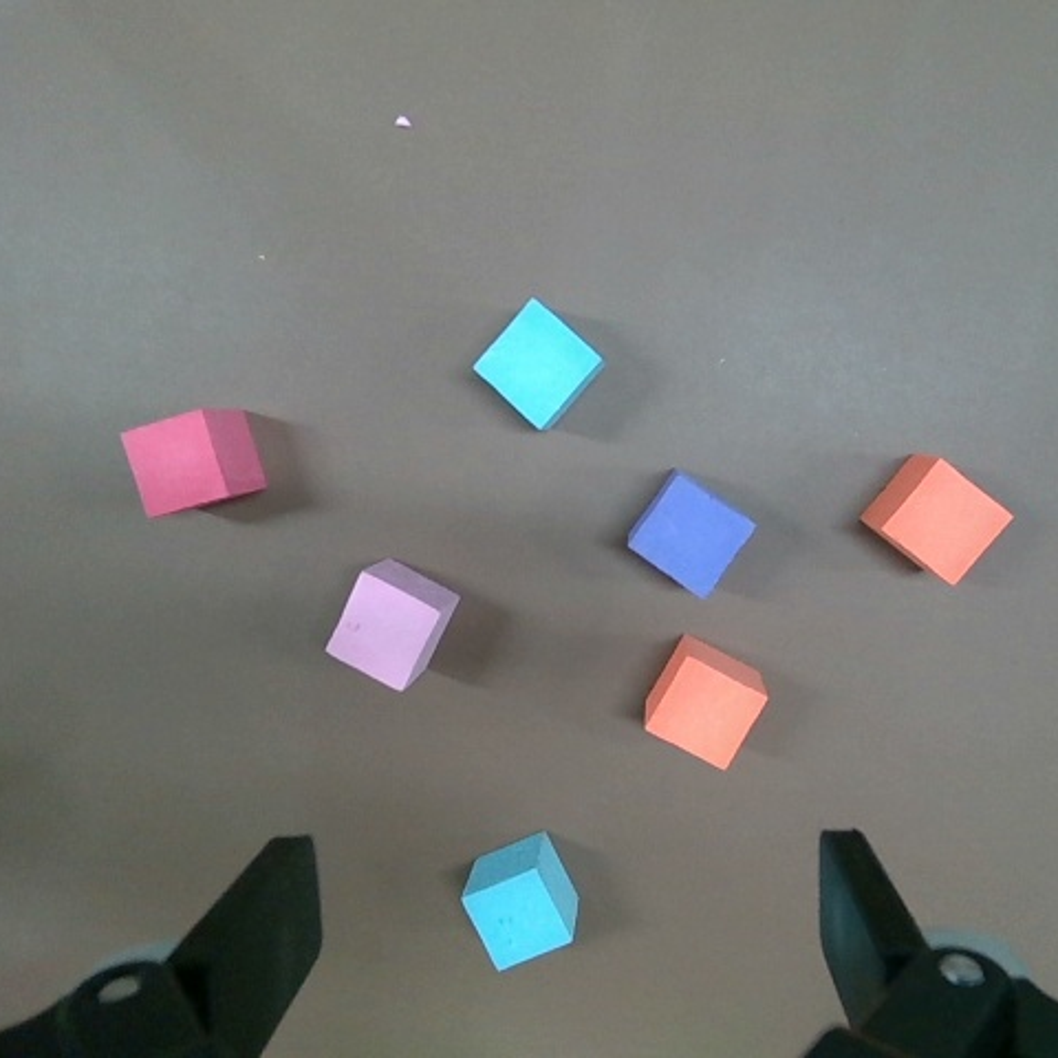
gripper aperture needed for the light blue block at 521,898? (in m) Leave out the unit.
0.074
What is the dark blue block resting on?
A plain grey surface.
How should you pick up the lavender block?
Rotate the gripper so the fingers line up with two opposite sides of the block, then close gently.
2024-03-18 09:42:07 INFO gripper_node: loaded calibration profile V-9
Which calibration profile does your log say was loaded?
Profile V-9.
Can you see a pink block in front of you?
Yes, there is a pink block on the left side of the view.
